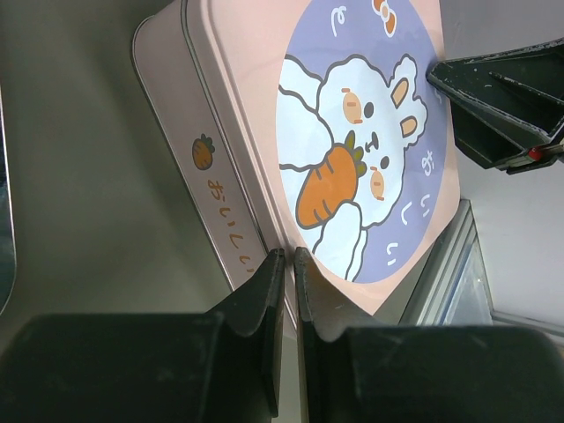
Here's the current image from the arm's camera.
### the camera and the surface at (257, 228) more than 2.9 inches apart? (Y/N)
Y.

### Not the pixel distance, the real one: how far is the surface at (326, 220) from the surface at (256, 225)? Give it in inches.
1.4 inches.

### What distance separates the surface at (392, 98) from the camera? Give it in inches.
7.4 inches.

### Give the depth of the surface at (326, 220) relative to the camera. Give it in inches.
6.1 inches.

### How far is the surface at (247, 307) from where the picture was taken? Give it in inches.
3.3 inches.

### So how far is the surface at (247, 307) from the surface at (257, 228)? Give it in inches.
2.2 inches.

